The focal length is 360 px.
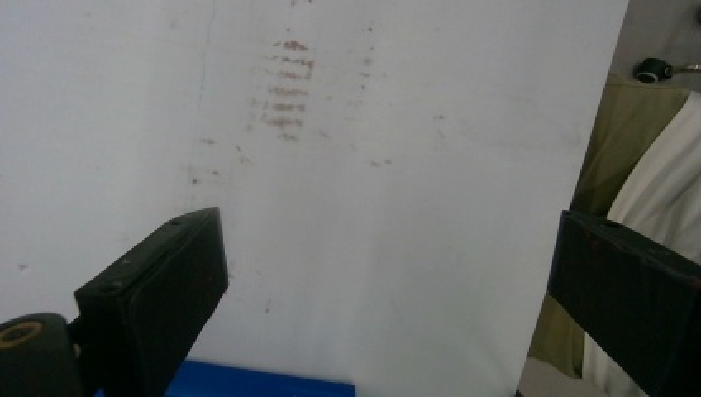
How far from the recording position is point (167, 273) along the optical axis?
0.068 meters

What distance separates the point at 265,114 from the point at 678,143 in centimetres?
40.7

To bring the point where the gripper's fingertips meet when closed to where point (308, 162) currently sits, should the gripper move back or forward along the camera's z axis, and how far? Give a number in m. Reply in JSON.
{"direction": "forward", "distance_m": 0.164}

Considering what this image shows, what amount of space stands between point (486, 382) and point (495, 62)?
27.1 centimetres

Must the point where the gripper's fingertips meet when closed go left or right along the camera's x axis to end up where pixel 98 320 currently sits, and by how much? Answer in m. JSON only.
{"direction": "left", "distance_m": 0.050}

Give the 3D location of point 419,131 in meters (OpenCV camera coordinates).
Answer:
(0.053, -0.053, 0.279)

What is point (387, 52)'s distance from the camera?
27.0cm

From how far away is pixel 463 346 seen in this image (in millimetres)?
307

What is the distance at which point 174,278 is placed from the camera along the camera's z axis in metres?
0.071

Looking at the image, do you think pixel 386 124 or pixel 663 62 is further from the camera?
pixel 663 62

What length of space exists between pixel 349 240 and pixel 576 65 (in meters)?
0.225

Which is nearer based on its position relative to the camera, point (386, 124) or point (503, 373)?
point (386, 124)

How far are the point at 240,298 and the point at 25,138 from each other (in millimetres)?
198

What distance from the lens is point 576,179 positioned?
293 mm

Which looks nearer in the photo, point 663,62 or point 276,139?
point 276,139

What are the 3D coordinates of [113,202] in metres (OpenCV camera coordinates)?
(-0.181, 0.003, 0.272)

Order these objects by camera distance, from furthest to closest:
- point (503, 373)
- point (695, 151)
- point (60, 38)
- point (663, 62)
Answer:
point (663, 62) → point (695, 151) → point (503, 373) → point (60, 38)

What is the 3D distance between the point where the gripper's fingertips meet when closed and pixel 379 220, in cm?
17.4

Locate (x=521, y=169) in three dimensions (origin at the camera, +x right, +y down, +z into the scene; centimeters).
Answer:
(13.8, -2.4, 28.8)

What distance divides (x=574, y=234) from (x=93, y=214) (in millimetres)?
313

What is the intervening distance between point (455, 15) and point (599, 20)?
0.114 meters

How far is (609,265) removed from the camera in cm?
7.5

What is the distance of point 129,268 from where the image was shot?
6.5 centimetres

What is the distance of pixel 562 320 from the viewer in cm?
41.5

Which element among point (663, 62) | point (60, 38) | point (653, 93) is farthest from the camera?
point (663, 62)

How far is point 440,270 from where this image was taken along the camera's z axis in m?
0.296

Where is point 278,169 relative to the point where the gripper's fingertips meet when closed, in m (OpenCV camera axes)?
(-0.065, -0.030, 0.163)
